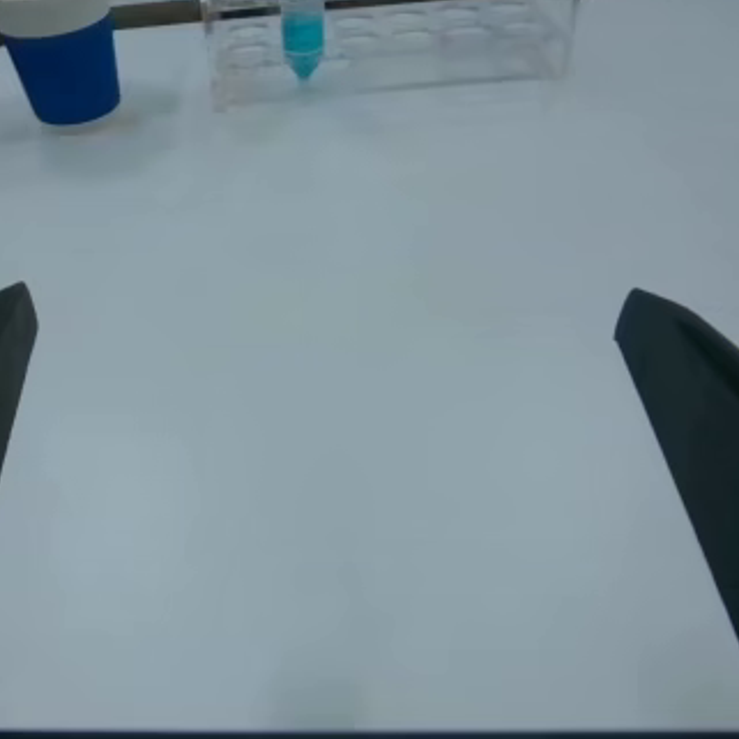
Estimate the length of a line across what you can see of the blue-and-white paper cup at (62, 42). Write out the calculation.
Physical span ≈ 6.4 cm
Opposite edges: (10, 51), (113, 34)
Span in pixels = √((113 - 10)² + (51 - 34)²) = 104 px
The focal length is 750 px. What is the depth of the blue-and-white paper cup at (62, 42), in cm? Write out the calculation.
Depth = focal length × physical span / span in pixels = 750 × 6.4 / 104 = 46.2 cm
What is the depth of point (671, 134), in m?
0.432
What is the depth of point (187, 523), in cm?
26.7
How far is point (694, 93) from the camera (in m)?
0.468
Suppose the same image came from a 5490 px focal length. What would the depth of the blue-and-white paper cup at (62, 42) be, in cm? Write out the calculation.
Depth = focal length × physical span / span in pixels = 5490 × 6.4 / 104 = 337.8 cm
